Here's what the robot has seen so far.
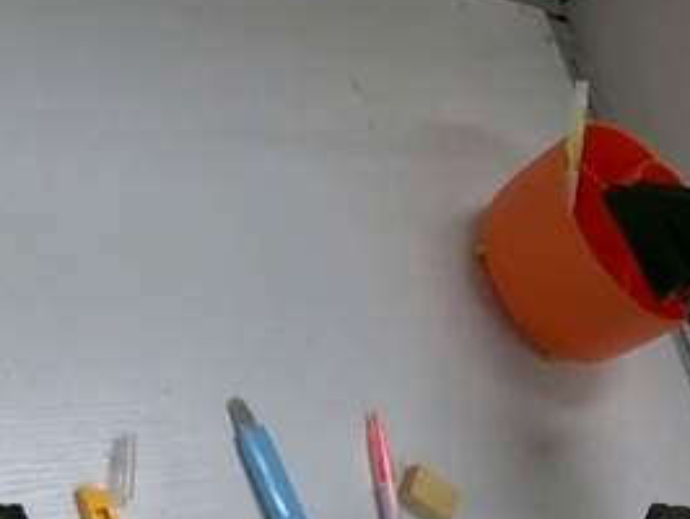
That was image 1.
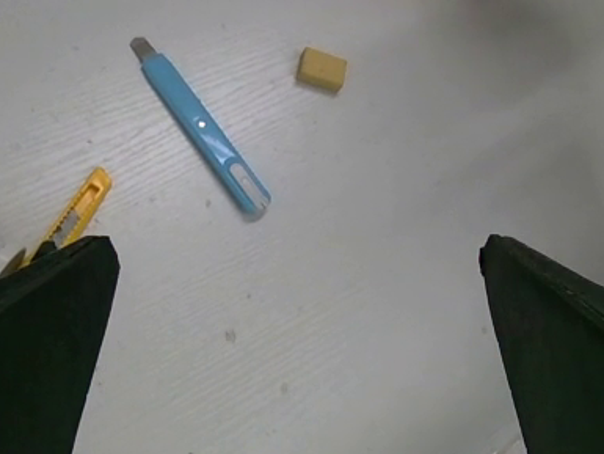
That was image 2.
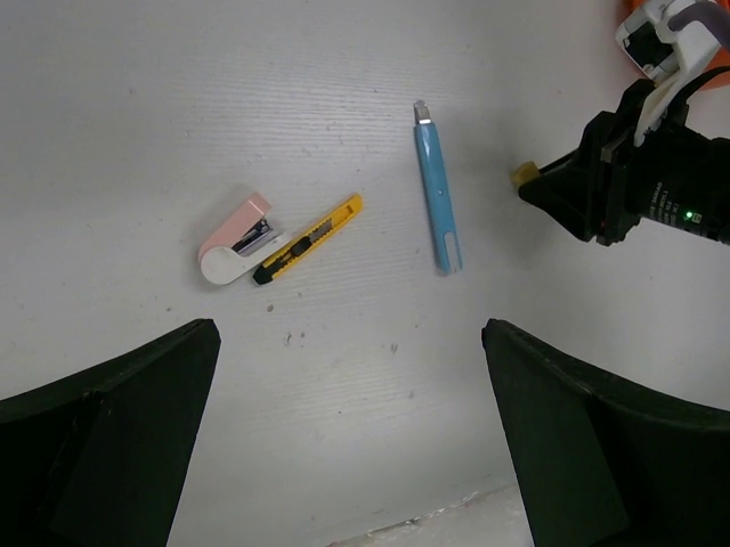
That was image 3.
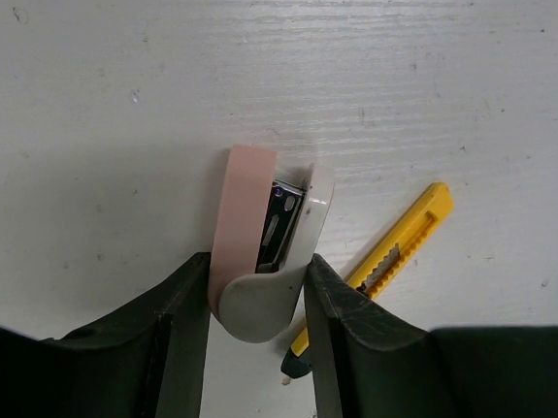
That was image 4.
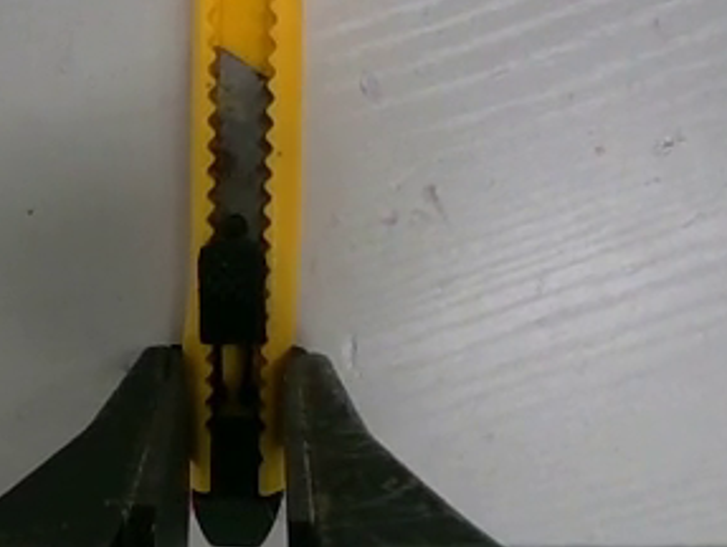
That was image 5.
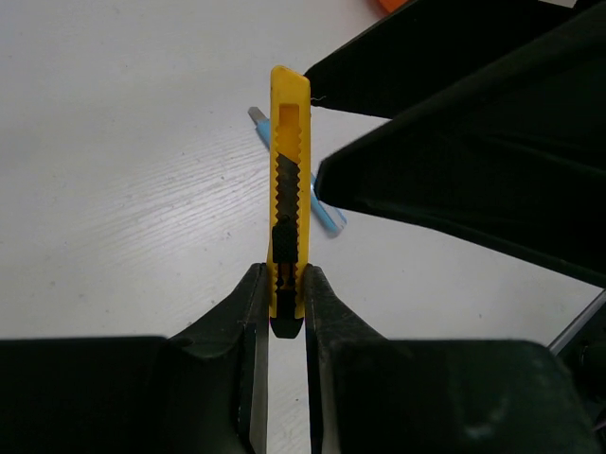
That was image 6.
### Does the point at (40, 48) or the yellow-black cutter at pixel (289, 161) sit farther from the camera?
the point at (40, 48)

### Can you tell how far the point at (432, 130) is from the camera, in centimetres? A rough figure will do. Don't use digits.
eight centimetres

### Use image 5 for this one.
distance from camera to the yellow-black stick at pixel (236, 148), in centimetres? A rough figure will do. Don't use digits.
thirteen centimetres

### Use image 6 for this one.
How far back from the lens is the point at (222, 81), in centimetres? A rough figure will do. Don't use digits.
thirty-five centimetres

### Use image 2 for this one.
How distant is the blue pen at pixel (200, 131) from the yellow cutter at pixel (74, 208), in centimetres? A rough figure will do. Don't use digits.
nine centimetres

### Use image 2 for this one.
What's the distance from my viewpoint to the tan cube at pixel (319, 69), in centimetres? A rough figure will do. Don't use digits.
forty-three centimetres

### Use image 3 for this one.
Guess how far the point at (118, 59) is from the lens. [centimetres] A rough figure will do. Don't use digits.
twenty-nine centimetres

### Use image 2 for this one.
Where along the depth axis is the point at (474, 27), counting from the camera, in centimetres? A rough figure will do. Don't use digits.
forty-nine centimetres

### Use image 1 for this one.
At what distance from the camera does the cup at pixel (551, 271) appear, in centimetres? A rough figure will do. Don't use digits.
sixty-four centimetres

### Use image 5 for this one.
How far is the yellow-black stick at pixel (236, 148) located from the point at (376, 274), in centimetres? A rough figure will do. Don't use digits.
three centimetres

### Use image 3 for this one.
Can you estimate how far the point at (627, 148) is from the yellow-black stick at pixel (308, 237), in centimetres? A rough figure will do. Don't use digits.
twenty-two centimetres

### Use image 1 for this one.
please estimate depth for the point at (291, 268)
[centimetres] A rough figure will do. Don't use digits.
sixty centimetres

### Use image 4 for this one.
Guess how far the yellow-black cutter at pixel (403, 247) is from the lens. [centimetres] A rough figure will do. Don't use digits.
sixteen centimetres

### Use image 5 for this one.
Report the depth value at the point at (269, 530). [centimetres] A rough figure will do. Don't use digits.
fifteen centimetres

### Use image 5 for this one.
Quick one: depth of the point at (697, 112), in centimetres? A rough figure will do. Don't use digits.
fifteen centimetres

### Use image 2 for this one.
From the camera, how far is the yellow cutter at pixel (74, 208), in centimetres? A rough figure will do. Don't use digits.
thirty-six centimetres

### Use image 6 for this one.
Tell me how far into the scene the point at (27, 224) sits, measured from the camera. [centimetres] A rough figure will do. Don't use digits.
twenty-six centimetres

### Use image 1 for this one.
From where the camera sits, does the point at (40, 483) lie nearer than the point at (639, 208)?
yes

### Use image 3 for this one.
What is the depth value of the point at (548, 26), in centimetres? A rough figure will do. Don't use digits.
forty centimetres

